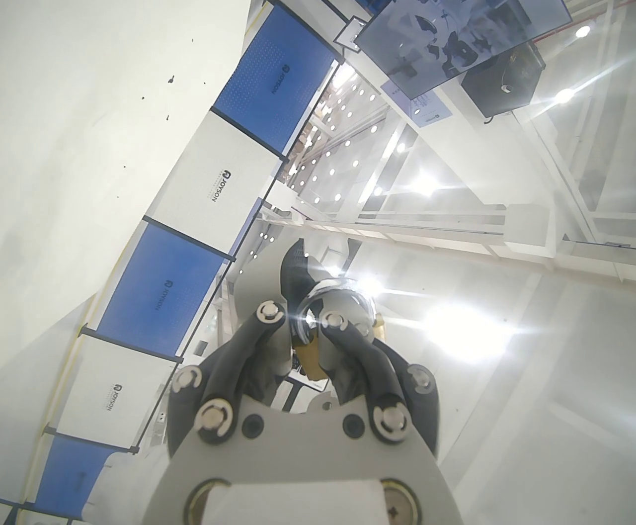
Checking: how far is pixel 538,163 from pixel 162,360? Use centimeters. approx 618.0 cm
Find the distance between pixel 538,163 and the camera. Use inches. 137.2 in.
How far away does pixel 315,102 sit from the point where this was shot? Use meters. It's about 2.995 m away.
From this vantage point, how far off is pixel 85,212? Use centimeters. Its depth is about 26.3 cm.
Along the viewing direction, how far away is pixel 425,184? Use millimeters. 5482 mm from the camera.
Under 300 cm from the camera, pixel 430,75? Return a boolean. True
